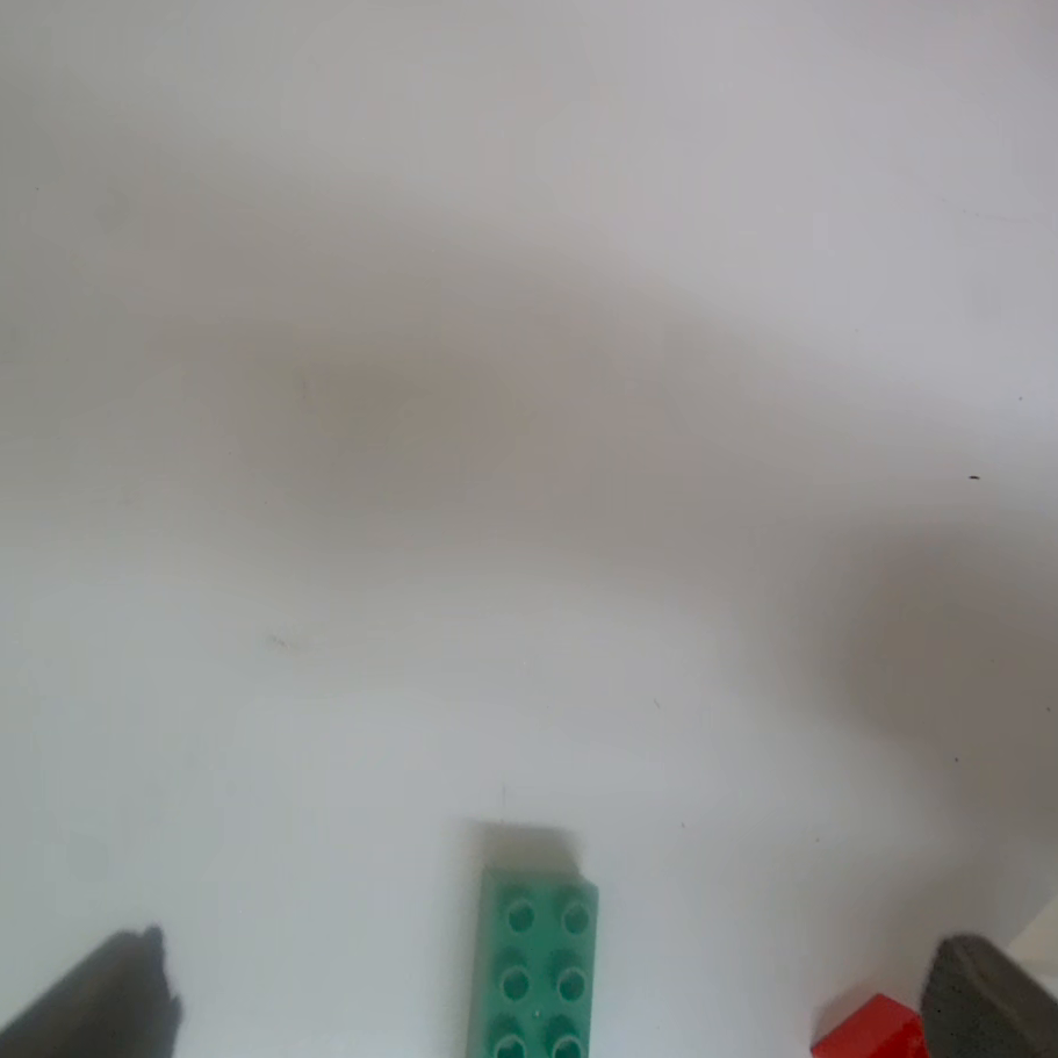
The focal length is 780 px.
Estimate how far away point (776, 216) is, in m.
0.314
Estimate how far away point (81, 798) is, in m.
0.215
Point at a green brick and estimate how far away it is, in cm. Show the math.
Location: (533, 927)
Edges: (473, 1010), (588, 1019)
Size in the image = sqrt((588 - 473)^2 + (1019 - 1010)^2) = 115 px
Actual size: about 3.3 cm
Depth = focal length * actual size / size in the image = 780 * 3.3 / 115 = 22.4 cm
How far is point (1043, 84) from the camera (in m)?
0.368
